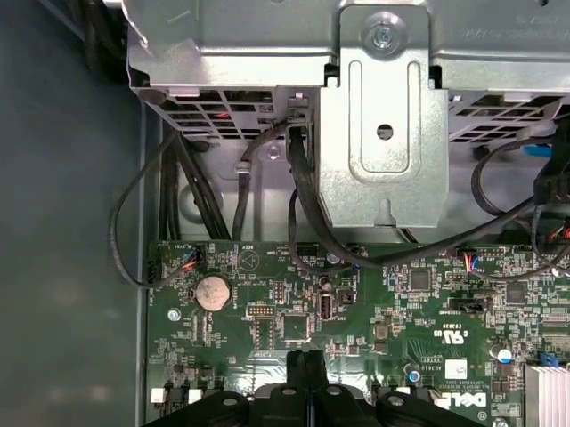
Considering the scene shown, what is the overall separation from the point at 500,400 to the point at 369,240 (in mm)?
124

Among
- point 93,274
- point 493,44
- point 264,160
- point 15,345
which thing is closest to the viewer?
point 15,345

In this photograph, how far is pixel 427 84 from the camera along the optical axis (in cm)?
13.2

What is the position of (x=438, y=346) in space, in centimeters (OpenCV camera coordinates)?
(9.3, 7.7, 21.2)

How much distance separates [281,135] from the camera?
21.0cm

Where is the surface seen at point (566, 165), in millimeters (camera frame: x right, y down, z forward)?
(124, -23, 153)

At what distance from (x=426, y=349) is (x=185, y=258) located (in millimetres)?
155

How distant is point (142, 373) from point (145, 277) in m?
0.06

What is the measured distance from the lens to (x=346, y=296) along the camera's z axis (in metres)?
0.21

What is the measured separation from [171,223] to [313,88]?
0.442ft

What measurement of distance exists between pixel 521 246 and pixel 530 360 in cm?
6.9

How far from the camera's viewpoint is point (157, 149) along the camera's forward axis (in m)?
0.20

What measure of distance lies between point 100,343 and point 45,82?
0.375ft

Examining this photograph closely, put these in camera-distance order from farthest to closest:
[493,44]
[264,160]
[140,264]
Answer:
[264,160] → [140,264] → [493,44]

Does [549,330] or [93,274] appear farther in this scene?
[549,330]

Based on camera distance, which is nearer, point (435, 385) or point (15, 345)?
point (15, 345)

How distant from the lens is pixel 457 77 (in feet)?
0.44

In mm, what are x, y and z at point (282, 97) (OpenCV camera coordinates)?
(0, -50, 147)

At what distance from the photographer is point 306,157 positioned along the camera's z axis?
0.491ft

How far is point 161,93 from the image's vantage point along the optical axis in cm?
14.1

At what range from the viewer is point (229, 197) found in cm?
23.1

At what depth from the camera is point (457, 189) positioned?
22.7cm

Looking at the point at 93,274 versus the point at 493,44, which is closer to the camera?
the point at 493,44
